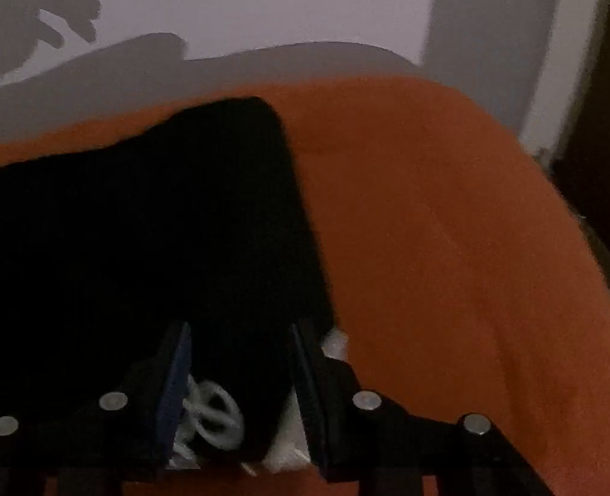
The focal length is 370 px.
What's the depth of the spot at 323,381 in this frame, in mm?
92

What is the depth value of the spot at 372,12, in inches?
17.1

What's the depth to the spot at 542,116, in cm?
59.0

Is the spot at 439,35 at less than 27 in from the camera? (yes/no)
Yes.

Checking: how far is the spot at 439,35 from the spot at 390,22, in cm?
8.4

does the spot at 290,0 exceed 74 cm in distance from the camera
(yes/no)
No.

